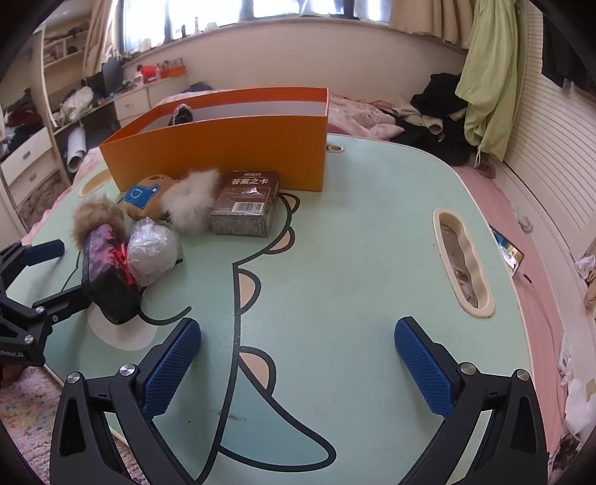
<question>As seen in the photo, which lies farther from the camera: the bear plush seen at x=147, y=196 or the crinkled plastic ball seen at x=152, y=250?</question>
<answer>bear plush</answer>
<question>Find the depth of pixel x=130, y=142. In millimeters, please.</question>
<answer>155</answer>
<question>Okay, pixel x=402, y=236 versus pixel x=359, y=346: which one's closer to the camera?</question>
<answer>pixel x=359, y=346</answer>
<question>Where along the depth axis is the white pompom seen at x=192, y=201, counting from the camera? In millimeters, please.</question>
<answer>144</answer>
<question>what is distance of pixel x=258, y=246 to the camera
In millimeters, please.</question>
<answer>152</answer>
<question>Tell me the distance between pixel x=258, y=246 and pixel x=152, y=371. In millimeters, please.</question>
<answer>104</answer>
<question>The brown card pack seen at x=244, y=203 is how far from the camera? In millimeters, please.</question>
<answer>150</answer>
<question>Please compute the straight-line distance between the crinkled plastic ball seen at x=152, y=250 and the bear plush seen at x=147, y=196. In millimeters, please.</question>
<answer>62</answer>
